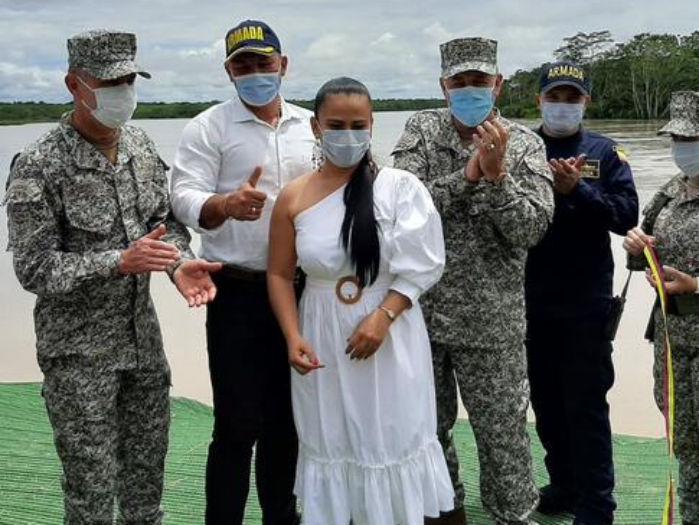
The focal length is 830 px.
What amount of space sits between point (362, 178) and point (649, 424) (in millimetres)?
3818

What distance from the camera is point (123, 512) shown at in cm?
332

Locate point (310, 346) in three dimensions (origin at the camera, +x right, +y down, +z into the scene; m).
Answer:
(-0.14, 0.30, 2.97)

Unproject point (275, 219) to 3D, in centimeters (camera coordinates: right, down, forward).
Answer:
(-27, -15, 299)

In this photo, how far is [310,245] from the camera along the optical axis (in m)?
2.91

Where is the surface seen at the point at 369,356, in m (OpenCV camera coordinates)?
(0.07, 0.33, 2.94)

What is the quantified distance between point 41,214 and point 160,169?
0.55 m

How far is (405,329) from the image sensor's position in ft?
9.85

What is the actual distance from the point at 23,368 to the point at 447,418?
16.7 ft

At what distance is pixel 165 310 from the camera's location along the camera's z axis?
9.72 m

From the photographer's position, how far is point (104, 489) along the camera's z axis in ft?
9.99

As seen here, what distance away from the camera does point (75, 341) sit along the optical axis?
294 cm

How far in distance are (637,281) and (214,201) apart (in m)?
9.20

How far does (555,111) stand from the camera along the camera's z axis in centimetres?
364

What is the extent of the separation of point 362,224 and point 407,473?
35.3 inches

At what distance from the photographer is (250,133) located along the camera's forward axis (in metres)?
3.24

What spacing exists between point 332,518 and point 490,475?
0.74 meters

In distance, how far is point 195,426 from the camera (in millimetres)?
5608
